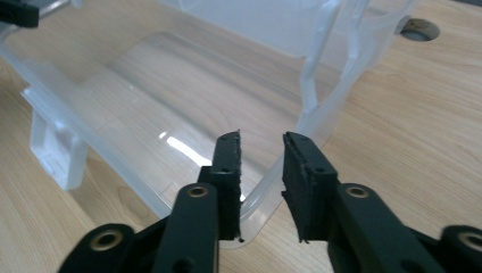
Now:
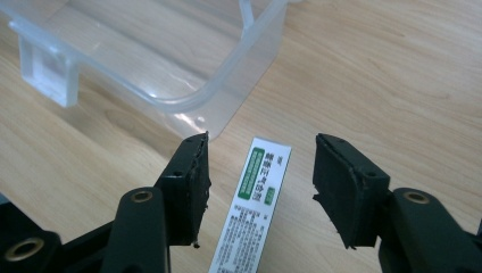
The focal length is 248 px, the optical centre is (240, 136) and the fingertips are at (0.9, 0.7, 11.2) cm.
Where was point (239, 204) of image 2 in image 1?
out of view
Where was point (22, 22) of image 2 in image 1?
[39, 89]
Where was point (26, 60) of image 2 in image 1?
[39, 129]
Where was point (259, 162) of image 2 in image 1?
out of view
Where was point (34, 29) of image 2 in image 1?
[48, 98]
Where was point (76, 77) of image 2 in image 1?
[83, 156]
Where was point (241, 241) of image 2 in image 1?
out of view
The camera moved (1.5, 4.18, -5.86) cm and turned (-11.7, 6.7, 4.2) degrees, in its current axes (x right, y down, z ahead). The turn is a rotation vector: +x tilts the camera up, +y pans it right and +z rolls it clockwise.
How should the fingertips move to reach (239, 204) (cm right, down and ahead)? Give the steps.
Same point in image 1: out of view, so can't triangulate
Depth by eye ~ 15.7 cm
Right of the camera = (x - centre x) * depth / focal length = (239 - 240) * 15.7 / 248 = -0.1 cm
Down from the camera = (y - centre y) * depth / focal length = (204 - 136) * 15.7 / 248 = 4.3 cm
From the fingertips = (right, down, depth) - fingertips = (-0.1, 4.3, 15.7) - (0.9, 0.7, 11.2) = (-1.0, 3.6, 4.5) cm
Between the fingers? no
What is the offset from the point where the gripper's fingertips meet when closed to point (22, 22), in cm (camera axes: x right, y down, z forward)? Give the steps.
Same point in image 1: (39, 89)
Lens distortion: small
With the camera's turn undone = (39, 89) rotated by (11.7, -6.7, -4.2) degrees = (-35, 44)
Shift in x = -35 - 22 = -57 px
Pixels from centre = -35 - 240 = -275 px
Depth = (focal length * move right - pixels from centre * move ahead) / shift = (248 * 1.5 - (-275) * (-5.86)) / (-57) = (372 - 1611.5) / (-57) = -1239.5 / (-57) = 21.7 cm
Right of the camera ~ -19.2 cm
Down from the camera ~ -10.1 cm
From the fingertips = (right, down, depth) - fingertips = (-19.2, -10.1, 21.7) - (0.9, 0.7, 11.2) = (-20.1, -10.8, 10.5) cm
Between the fingers? no
